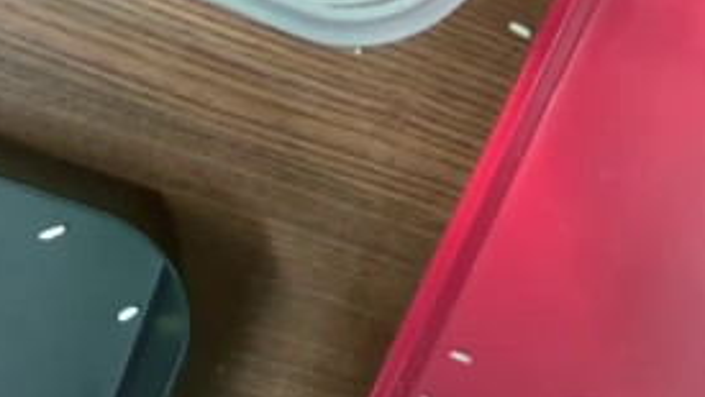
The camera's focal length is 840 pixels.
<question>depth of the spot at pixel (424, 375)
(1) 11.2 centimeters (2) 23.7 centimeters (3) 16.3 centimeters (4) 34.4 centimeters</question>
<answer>2</answer>
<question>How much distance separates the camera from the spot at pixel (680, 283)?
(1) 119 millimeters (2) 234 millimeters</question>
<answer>2</answer>
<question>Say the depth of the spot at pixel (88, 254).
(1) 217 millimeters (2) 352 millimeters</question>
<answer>1</answer>
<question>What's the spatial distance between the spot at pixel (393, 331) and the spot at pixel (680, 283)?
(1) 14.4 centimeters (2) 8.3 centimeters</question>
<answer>2</answer>
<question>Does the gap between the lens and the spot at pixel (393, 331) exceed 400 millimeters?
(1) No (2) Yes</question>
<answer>1</answer>
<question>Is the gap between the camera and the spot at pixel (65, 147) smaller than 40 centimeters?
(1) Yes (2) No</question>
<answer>1</answer>
